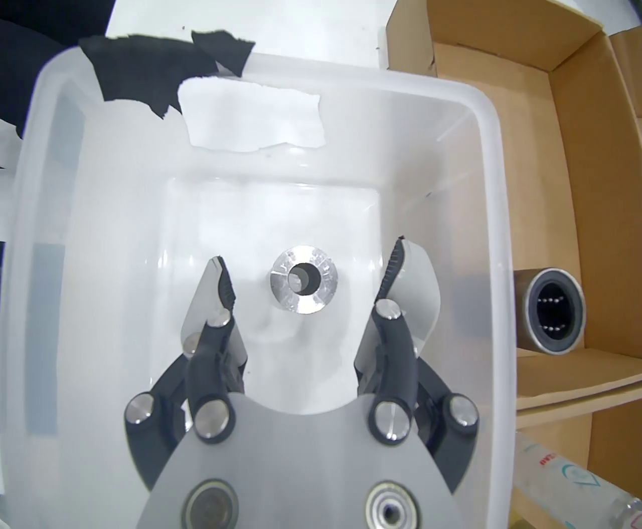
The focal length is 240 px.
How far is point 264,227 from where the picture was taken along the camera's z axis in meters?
0.185

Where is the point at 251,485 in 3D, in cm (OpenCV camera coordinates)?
(-1.3, 4.8, 4.7)

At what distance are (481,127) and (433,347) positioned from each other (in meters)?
0.117

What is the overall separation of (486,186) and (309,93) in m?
0.091

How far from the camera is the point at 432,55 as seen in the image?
145mm

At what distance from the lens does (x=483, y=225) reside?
10.5cm

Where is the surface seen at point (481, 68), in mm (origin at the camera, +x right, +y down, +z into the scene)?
(172, -190, 226)

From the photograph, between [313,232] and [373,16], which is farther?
[373,16]

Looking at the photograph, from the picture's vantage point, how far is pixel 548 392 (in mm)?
130

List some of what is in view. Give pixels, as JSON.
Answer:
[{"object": "silver ring", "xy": [325, 291]}, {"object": "clear bin", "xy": [493, 150]}]

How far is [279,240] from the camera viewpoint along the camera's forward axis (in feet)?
0.607

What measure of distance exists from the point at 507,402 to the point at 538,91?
325mm

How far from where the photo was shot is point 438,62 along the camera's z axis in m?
0.220

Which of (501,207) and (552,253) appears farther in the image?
(552,253)

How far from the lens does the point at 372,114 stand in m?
0.119

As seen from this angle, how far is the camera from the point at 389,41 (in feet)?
0.676

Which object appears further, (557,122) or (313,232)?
(557,122)

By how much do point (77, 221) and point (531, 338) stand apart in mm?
244
